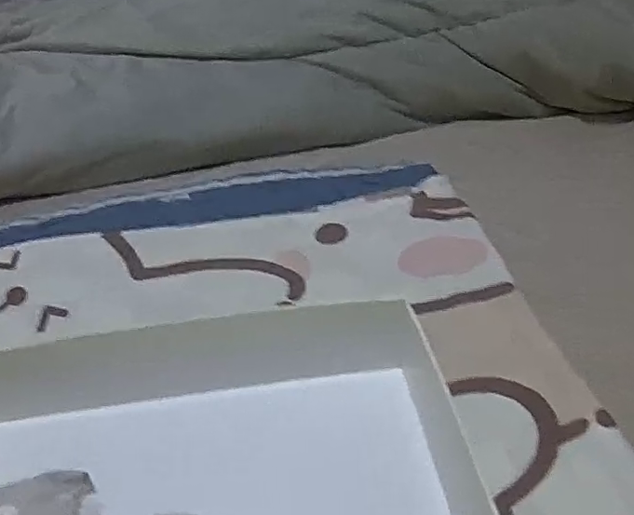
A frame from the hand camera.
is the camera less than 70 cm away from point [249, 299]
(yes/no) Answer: yes
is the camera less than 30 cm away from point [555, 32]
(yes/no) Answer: no
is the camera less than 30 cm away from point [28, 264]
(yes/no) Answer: no
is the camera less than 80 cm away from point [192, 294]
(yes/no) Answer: yes
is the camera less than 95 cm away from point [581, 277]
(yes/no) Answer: yes
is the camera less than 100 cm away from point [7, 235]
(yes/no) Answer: yes
